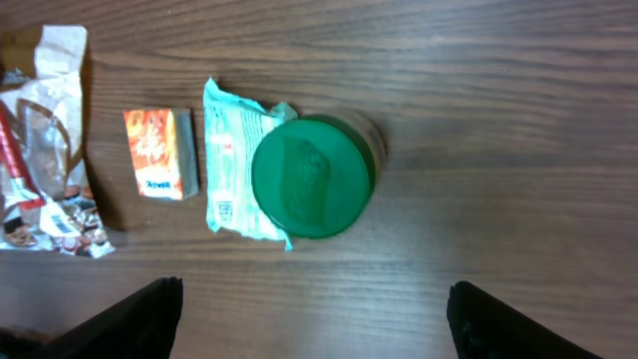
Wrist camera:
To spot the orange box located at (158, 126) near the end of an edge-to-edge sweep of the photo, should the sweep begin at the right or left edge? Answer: right
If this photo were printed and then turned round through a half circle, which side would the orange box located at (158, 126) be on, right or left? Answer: right
